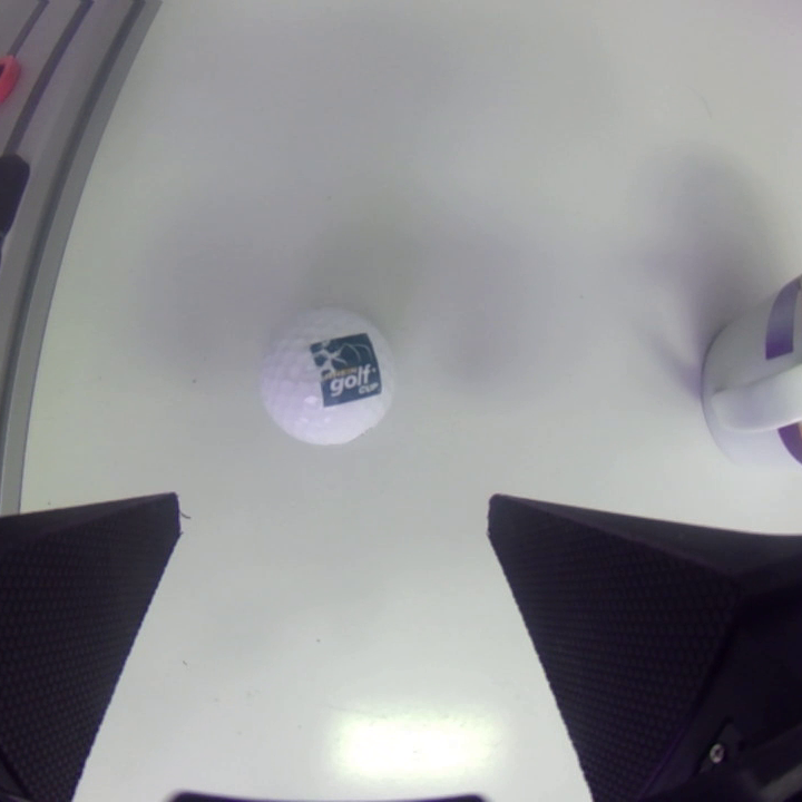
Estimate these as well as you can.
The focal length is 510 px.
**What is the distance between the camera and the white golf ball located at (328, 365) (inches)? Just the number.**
6

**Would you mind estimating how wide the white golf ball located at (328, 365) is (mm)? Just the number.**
40

